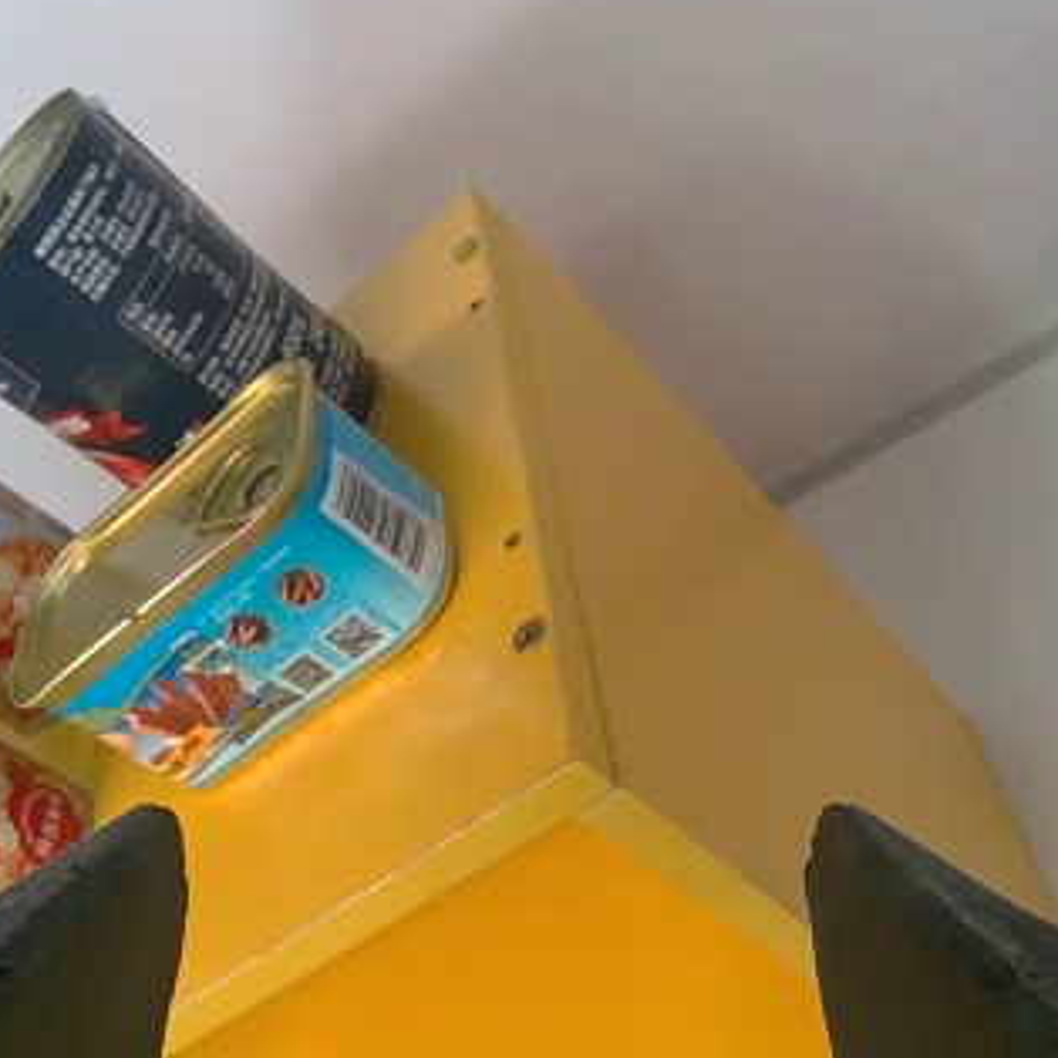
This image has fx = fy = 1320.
Q1. How far into the scene is the dark can near (82, 284), counting from the camera? Measure in cm.
A1. 31.0 cm

Q2. How wide is the steel can near (284, 554), so I know how far to open the claw? Measure in cm.
A2. 9.2 cm

Q3. Camera-to-steel can near (284, 554) range? Measure in cm.
A3. 27.2 cm

